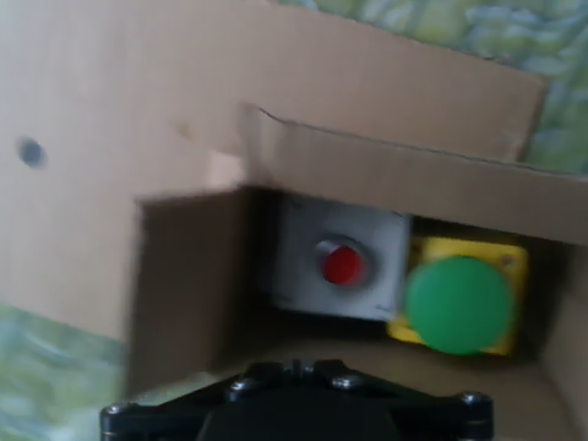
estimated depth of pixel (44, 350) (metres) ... 0.459
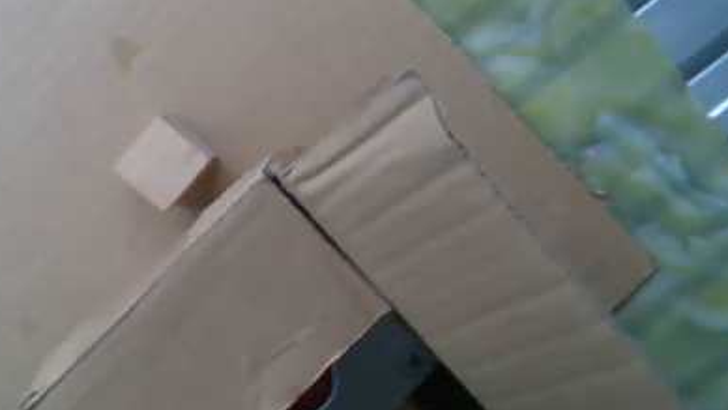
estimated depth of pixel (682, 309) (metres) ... 0.399
